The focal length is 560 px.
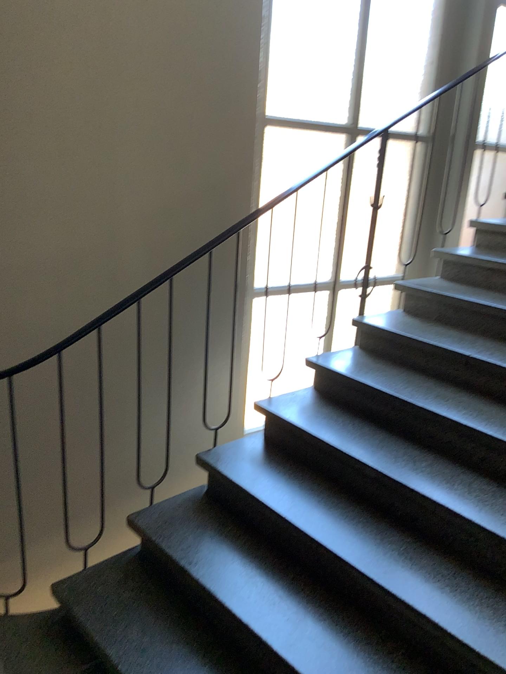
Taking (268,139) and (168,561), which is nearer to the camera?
(168,561)

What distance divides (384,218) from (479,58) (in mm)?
1065

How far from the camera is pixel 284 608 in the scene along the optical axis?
68.8 inches

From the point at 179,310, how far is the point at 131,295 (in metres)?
0.30

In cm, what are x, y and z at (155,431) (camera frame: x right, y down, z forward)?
(-46, 49, 266)

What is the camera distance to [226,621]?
5.95 ft

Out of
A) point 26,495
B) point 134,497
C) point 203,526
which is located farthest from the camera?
point 134,497

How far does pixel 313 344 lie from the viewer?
129 inches

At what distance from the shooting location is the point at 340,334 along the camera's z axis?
11.0 ft

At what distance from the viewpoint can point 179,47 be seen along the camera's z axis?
2.20m

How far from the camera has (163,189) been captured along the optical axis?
233cm

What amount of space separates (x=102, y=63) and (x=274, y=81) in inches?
42.4

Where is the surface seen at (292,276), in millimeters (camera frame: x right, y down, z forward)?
(222, -291, 3066)

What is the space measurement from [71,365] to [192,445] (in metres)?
0.78

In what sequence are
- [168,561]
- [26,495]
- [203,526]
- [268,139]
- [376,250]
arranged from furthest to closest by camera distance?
1. [376,250]
2. [268,139]
3. [26,495]
4. [203,526]
5. [168,561]

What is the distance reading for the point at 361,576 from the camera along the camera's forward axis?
5.69 feet

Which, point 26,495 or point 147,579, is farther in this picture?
point 26,495

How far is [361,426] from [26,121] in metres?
1.74

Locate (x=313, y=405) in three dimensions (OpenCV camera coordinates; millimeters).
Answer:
(280, 345, 2545)

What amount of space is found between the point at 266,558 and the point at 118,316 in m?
1.13

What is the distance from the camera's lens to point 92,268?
7.38 feet

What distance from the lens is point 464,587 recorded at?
1688 mm

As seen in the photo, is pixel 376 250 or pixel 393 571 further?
pixel 376 250
